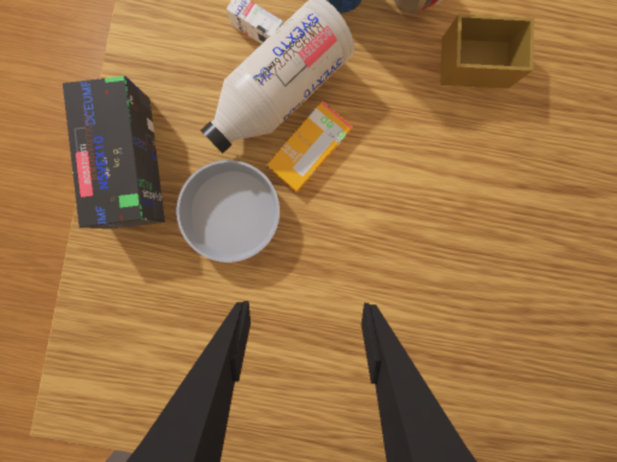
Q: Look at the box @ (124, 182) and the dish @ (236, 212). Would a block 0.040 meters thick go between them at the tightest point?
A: no
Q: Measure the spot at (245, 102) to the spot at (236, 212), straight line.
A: roughly 0.112 meters
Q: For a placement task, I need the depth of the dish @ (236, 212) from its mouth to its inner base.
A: roughly 0.024 meters
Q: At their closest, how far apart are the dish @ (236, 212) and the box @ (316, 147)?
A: roughly 0.011 meters
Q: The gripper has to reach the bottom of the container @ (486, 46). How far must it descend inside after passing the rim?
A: roughly 0.037 meters
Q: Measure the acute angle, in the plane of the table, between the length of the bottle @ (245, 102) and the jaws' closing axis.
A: roughly 45 deg
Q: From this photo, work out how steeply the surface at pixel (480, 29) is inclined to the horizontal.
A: roughly 90 deg
